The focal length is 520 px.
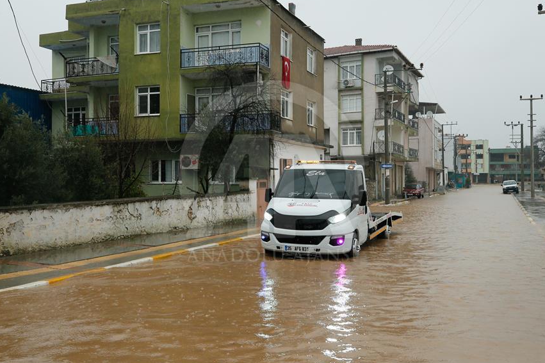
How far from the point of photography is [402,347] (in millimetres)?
5521

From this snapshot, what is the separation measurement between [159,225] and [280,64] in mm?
14867

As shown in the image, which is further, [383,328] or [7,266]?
[7,266]

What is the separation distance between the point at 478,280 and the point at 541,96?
48918 millimetres

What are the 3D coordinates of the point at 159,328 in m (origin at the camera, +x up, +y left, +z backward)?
(-1.74, 1.34, -6.14)

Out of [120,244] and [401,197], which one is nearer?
[120,244]

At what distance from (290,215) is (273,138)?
14593mm

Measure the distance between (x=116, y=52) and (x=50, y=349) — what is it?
26.6m

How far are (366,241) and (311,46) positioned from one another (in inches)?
868

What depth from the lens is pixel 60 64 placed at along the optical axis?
34.3 metres

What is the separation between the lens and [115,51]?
2949 centimetres

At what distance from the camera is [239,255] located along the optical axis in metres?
12.1

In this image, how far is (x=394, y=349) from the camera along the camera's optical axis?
5474 millimetres

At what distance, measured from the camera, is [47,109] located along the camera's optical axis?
105 ft

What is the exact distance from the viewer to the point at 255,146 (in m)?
24.2

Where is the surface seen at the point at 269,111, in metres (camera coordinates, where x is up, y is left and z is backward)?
(3.25, 0.12, -23.95)

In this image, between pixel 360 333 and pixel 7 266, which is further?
pixel 7 266

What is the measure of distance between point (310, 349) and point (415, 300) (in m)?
2.88

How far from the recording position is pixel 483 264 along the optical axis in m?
11.0

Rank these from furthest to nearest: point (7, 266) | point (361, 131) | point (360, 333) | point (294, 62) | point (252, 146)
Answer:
point (361, 131) → point (294, 62) → point (252, 146) → point (7, 266) → point (360, 333)

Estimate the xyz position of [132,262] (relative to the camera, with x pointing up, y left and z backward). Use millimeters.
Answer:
(-1674, 2875, -10643)

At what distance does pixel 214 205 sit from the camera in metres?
18.5

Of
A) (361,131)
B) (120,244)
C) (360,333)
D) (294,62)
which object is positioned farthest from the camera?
(361,131)
